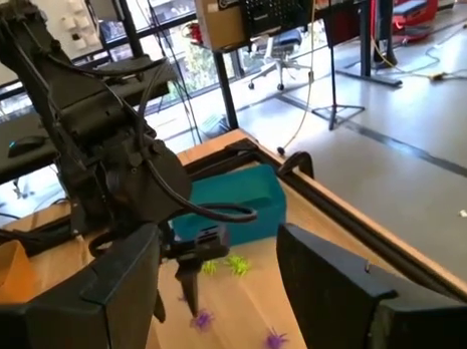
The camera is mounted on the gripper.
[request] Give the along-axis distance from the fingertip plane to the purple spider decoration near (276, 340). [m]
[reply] around 0.20m
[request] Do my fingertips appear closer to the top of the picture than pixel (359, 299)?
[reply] yes
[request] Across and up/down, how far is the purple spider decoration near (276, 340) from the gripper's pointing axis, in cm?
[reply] right 9cm; down 26cm
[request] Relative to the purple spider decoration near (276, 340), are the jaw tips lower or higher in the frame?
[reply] higher
